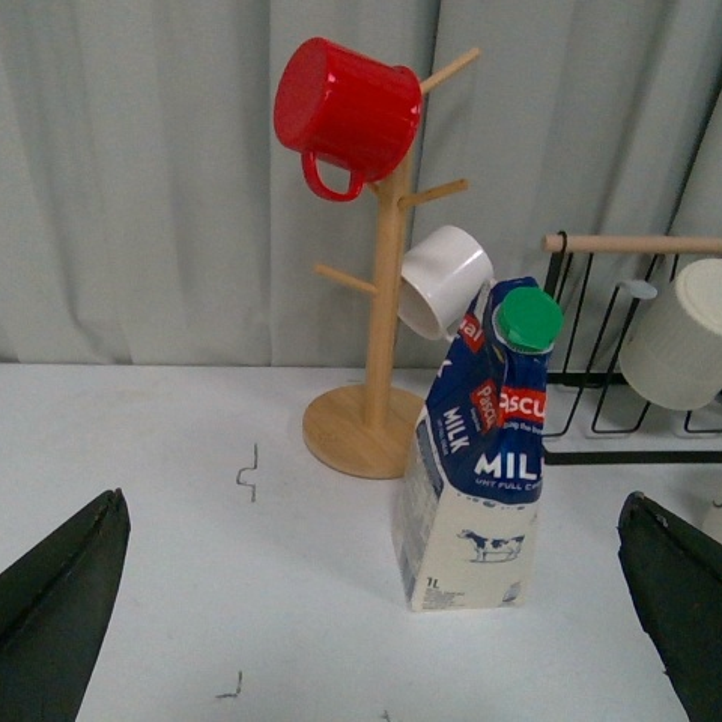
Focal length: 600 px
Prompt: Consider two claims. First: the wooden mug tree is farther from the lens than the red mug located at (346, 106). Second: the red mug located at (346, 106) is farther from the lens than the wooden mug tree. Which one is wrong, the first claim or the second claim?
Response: the second claim

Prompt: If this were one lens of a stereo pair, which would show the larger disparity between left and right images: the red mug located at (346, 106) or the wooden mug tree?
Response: the red mug

